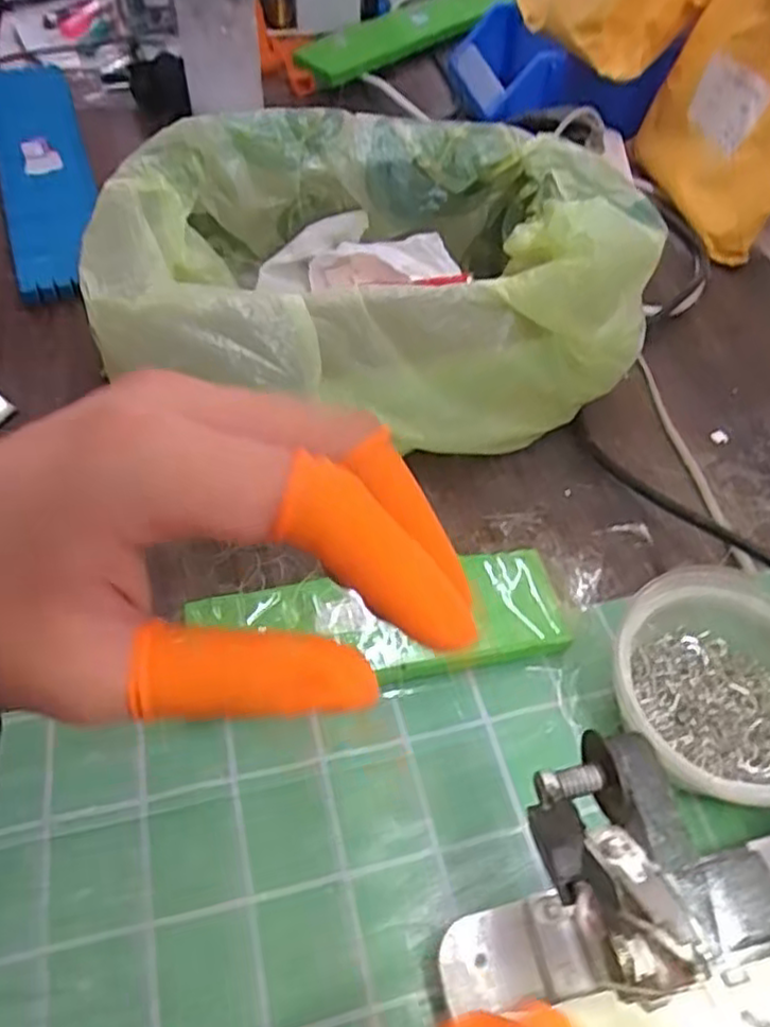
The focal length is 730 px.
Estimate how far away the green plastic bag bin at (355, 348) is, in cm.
42.5
